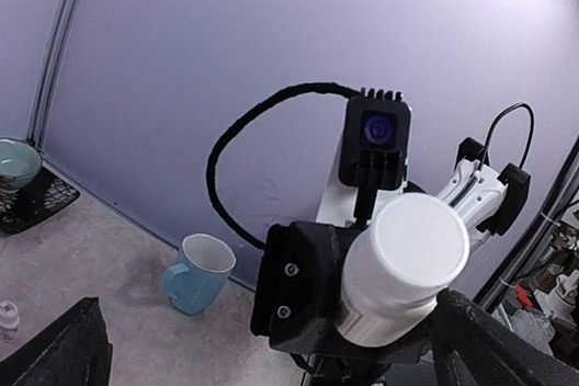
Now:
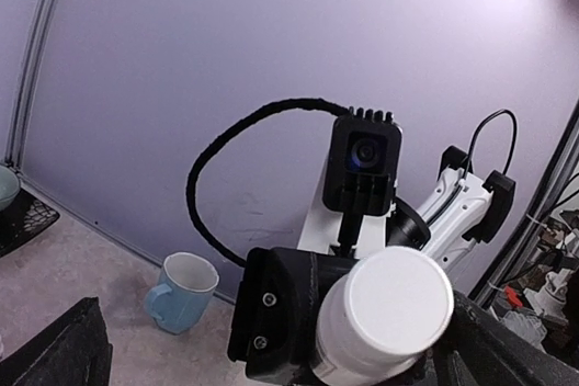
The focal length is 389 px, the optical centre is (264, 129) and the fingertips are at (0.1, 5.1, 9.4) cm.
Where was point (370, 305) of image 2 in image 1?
[394, 243]
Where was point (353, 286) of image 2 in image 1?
[378, 226]
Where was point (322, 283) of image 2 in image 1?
[343, 246]
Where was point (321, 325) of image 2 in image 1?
[347, 274]
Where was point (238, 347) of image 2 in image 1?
[261, 319]
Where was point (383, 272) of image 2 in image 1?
[404, 215]
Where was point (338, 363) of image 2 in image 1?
[364, 309]
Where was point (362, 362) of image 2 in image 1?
[388, 303]
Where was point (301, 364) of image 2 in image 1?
[327, 318]
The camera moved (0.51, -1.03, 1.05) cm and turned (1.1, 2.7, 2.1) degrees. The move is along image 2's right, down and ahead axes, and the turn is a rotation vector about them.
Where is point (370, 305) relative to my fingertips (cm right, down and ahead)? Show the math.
Same point in image 1: (394, 243)
Lens distortion: too large to triangulate
Depth by eye ≈ 7.9 cm
Right of the camera ≈ 2.4 cm
Down from the camera ≈ 4.0 cm
Offset = (right, down, depth) - fingertips = (2.4, 4.0, 7.9) - (0.1, 5.1, 9.4) = (2.3, -1.1, -1.5) cm
Would closing now pinch that exact spot? maybe
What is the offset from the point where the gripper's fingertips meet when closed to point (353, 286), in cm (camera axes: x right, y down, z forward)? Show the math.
Same point in image 1: (378, 226)
Lens distortion: too large to triangulate
Depth by eye ≈ 8.2 cm
Right of the camera ≈ 2.0 cm
Down from the camera ≈ 3.6 cm
Offset = (right, down, depth) - fingertips = (2.0, 3.6, 8.2) - (0.1, 5.1, 9.4) = (1.9, -1.5, -1.2) cm
Would closing now pinch that exact spot? no
